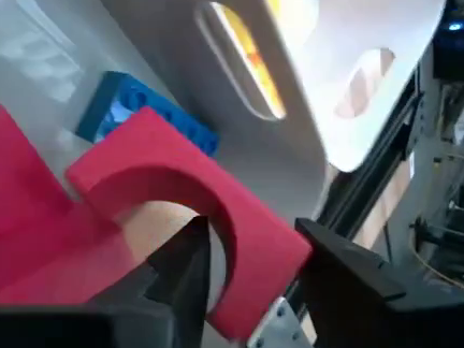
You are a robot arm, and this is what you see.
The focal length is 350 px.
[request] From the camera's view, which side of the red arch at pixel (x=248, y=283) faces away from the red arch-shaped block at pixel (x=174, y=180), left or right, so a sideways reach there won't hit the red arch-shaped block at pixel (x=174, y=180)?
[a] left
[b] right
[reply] [b] right
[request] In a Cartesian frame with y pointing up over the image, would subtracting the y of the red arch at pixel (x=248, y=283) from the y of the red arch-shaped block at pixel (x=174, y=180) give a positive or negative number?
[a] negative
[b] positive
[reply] [b] positive
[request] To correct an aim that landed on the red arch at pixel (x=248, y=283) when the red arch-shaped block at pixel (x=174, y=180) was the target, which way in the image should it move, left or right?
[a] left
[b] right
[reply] [a] left
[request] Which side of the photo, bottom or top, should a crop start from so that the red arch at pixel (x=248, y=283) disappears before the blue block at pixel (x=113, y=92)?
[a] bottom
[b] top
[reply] [a] bottom
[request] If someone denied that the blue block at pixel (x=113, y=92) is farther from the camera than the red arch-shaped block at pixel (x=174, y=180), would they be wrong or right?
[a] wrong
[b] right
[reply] [a] wrong
